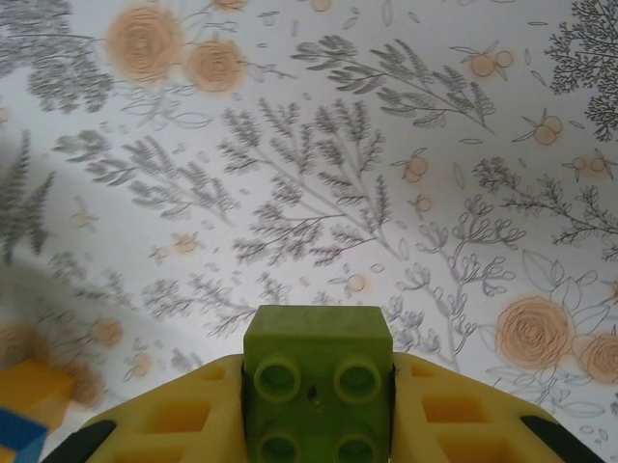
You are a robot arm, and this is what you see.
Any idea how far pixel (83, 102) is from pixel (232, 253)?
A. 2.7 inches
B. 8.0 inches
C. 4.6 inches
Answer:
C
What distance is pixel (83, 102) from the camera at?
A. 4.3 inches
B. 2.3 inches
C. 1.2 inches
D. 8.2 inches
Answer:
D
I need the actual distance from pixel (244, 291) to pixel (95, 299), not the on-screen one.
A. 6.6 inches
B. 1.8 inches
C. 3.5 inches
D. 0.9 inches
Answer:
C
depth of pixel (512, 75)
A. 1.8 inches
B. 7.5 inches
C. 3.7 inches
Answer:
B
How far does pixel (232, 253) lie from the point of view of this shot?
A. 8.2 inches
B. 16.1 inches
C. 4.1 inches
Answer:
A
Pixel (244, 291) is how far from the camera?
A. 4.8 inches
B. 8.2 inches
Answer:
B
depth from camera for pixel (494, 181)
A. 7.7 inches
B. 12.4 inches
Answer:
A
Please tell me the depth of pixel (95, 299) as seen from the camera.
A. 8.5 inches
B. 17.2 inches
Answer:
A
